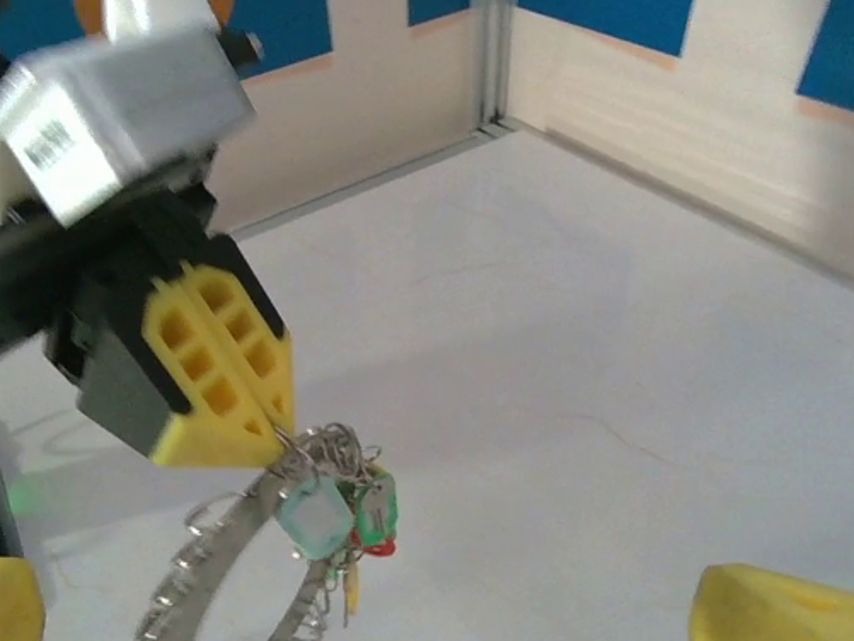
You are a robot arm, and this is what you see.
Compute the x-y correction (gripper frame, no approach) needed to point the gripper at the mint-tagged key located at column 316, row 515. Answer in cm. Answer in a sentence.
Shift 1.6cm left and 7.4cm down.
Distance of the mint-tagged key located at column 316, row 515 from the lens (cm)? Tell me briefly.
Approximately 22.0cm.
